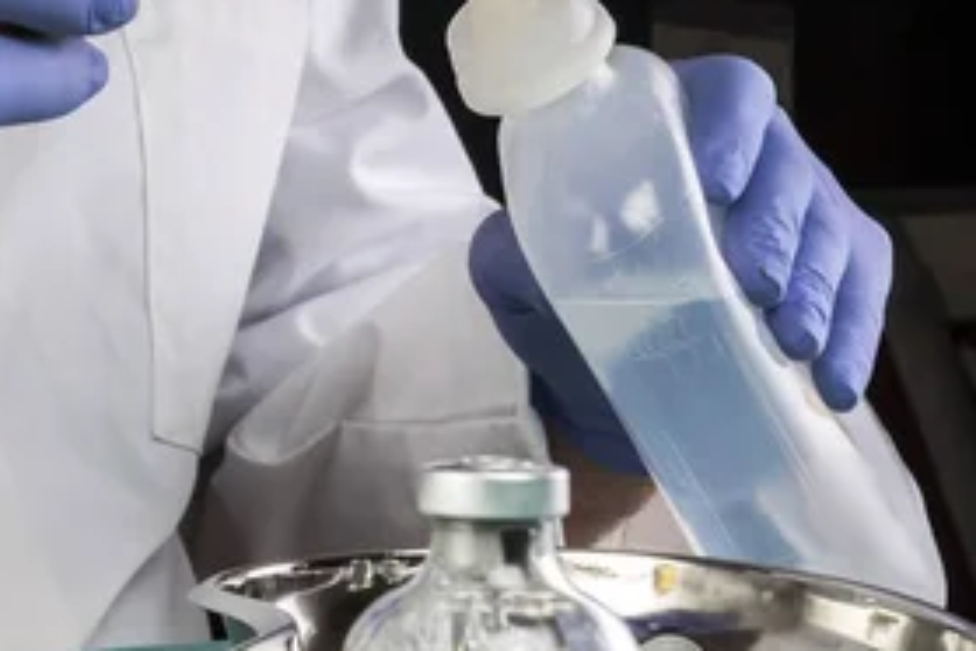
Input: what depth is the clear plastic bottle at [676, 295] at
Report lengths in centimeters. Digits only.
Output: 78.2
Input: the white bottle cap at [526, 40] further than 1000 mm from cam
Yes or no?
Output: No.
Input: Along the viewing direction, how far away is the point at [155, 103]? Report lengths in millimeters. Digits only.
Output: 983
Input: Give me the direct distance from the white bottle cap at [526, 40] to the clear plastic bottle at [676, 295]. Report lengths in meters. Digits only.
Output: 0.092
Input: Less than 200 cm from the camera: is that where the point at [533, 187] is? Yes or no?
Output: Yes.
